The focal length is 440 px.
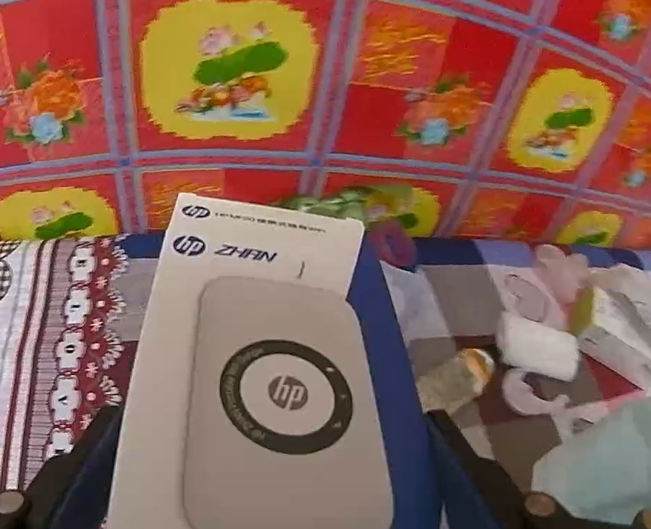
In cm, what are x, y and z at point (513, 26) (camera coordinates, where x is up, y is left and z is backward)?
(17.9, -14.6, -27.6)

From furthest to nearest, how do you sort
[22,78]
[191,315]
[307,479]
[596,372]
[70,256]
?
[596,372] > [70,256] > [22,78] > [191,315] > [307,479]

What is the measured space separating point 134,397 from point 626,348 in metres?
0.416

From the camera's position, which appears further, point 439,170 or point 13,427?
point 439,170

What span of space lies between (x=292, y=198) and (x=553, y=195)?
0.279 meters

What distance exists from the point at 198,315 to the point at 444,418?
0.231 feet

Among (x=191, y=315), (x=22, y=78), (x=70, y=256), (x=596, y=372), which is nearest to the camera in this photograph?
(x=191, y=315)

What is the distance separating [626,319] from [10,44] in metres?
0.543

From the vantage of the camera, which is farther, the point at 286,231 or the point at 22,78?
the point at 22,78

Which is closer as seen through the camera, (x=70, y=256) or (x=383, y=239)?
(x=70, y=256)

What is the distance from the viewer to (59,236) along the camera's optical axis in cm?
33.9

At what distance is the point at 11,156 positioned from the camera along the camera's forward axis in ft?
0.859

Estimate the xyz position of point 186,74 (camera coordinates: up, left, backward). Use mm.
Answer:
(127, 88, -261)

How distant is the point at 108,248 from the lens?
0.331 m

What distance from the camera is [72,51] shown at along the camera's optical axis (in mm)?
221

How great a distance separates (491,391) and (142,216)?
31.9 centimetres

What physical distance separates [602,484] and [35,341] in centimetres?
34.7

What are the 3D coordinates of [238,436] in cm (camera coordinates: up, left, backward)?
(-3.7, 1.8, -8.9)

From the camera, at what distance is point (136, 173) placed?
1.026 ft

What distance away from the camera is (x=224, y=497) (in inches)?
3.09

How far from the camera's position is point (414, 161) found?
361 mm

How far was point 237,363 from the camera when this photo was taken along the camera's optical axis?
104 millimetres

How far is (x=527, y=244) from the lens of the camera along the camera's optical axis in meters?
0.458
